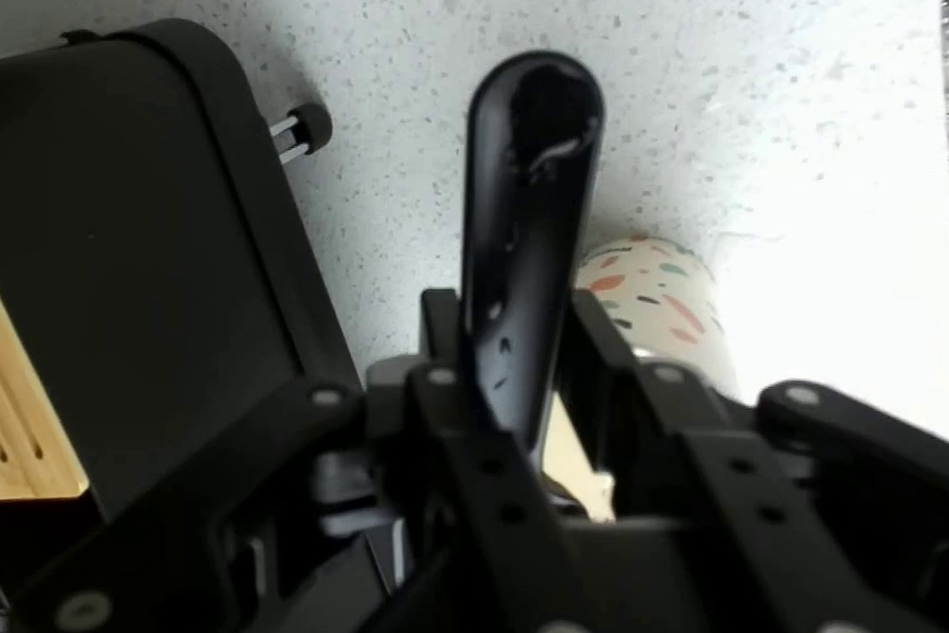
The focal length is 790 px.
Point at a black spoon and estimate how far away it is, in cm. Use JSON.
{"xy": [534, 160], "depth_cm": 12.4}
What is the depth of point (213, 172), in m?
0.263
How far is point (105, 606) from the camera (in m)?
0.082
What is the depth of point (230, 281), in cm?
26.2
